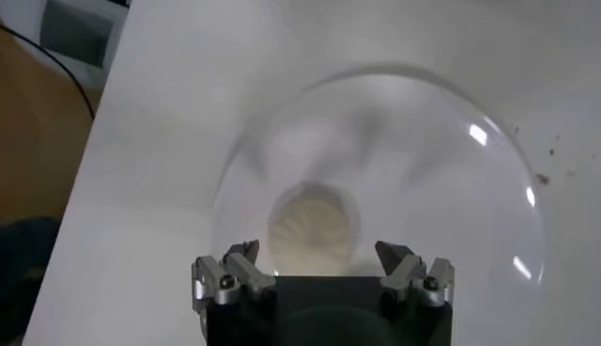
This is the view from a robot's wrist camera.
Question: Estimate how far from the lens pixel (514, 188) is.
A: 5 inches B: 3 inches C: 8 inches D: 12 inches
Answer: D

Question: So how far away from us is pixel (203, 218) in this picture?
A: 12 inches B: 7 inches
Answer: A

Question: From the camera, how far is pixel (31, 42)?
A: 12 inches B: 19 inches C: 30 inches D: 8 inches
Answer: C

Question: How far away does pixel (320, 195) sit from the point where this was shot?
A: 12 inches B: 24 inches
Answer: A

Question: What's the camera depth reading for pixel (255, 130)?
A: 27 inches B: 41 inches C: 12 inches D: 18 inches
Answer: C

